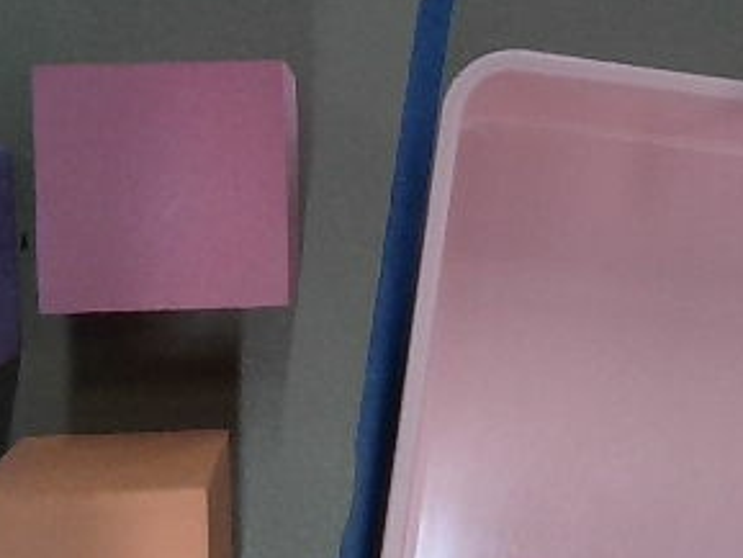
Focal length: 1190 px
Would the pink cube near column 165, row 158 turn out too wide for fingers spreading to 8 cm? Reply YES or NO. NO
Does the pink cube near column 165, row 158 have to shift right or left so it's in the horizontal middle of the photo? right
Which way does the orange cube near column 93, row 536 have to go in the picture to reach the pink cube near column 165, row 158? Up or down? up
